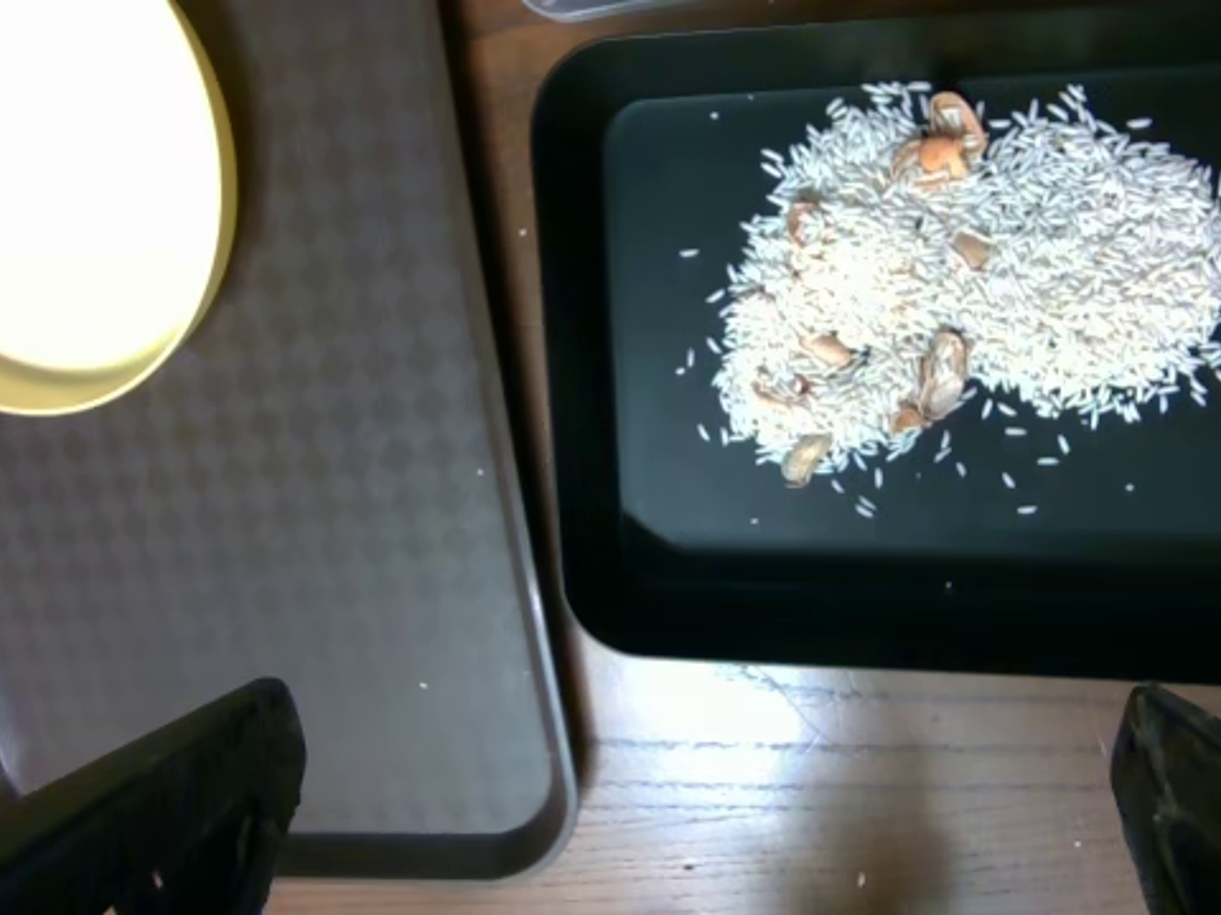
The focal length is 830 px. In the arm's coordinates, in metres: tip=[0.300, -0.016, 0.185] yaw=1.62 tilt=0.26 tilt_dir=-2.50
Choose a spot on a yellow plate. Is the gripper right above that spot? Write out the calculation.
Yellow plate: pixel (62, 153)
Where the gripper would land: (784, 440)
Offset right in the picture ≈ -0.266 m
Offset up in the picture ≈ 0.097 m
Picture right, in the arm's axes = (cos(yaw), sin(yaw)) = (cos(1.62), sin(1.62)) = (-0.049, 0.999)
Picture up, in the arm's axes = (-sin(yaw), cos(yaw)) = (-0.999, -0.049)
Move = offset right × picture right + offset up × picture up = -0.266 × (-0.049, 0.999) + 0.097 × (-0.999, -0.049) = (-0.084, -0.270) m
Target = tip + move = (0.300, -0.016) + (-0.084, -0.270) = (0.216, -0.286) m
Length of the move = √((-0.084)² + (-0.270)²) = 0.283 m
Lined up (within 0.02 m)? 0.283 ≥ 0.02, so no
